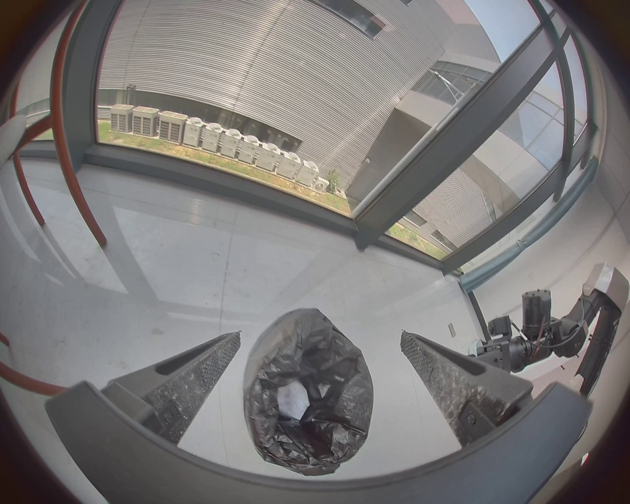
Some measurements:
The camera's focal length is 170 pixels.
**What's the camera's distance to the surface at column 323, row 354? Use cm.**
25.6 centimetres

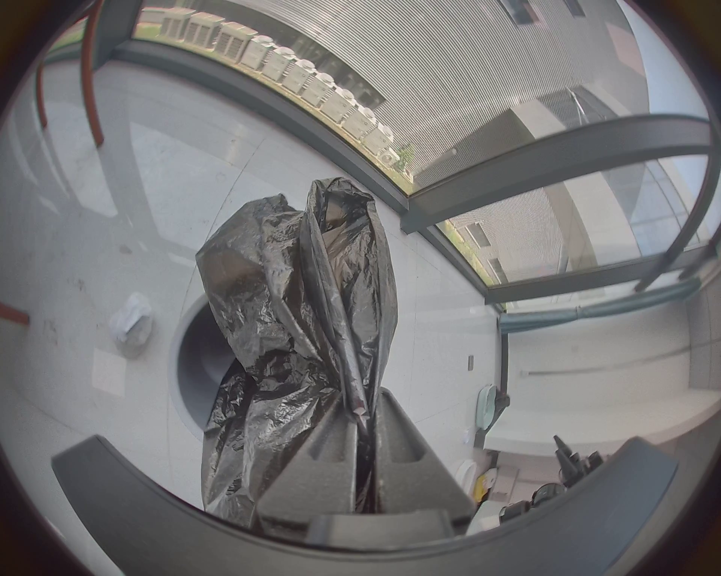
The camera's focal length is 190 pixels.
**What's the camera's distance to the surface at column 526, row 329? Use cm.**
194.3 centimetres

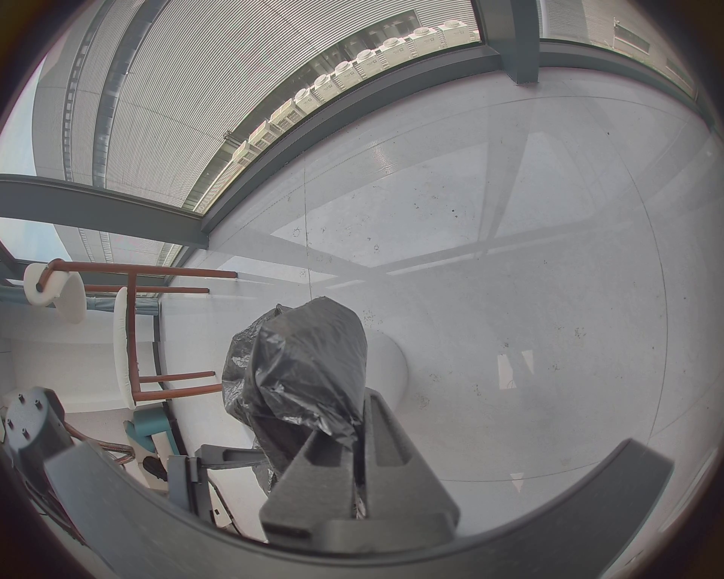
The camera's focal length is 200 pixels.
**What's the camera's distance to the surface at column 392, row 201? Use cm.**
39.4 centimetres

